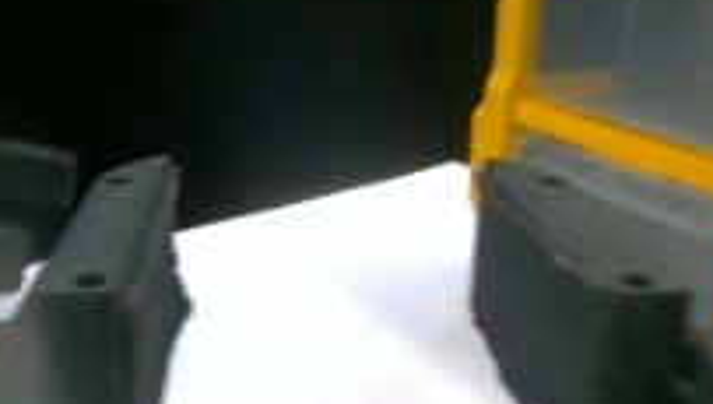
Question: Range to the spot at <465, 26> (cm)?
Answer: 155.7 centimeters

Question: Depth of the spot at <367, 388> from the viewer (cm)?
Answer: 36.7 centimeters

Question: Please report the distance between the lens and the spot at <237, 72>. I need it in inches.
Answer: 54.5 inches

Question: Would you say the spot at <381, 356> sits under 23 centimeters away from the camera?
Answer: no

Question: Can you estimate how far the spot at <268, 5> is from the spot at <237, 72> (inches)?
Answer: 5.3 inches

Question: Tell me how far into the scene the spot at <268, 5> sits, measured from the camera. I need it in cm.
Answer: 138.1 centimeters

